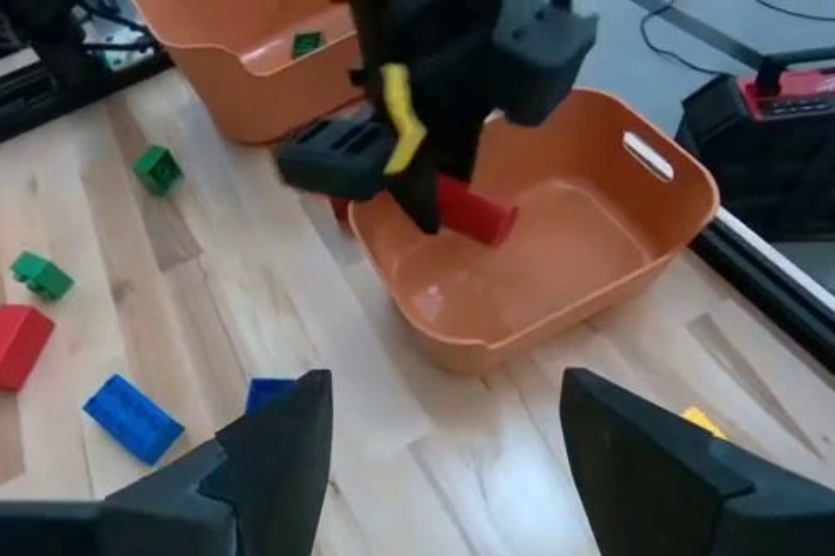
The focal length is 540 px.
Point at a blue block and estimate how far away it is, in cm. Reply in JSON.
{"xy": [142, 426], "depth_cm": 35.9}
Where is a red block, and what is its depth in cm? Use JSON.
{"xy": [5, 355], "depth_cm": 39.7}
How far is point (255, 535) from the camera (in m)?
0.064
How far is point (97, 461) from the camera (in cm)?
37.1
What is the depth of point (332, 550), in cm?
31.9
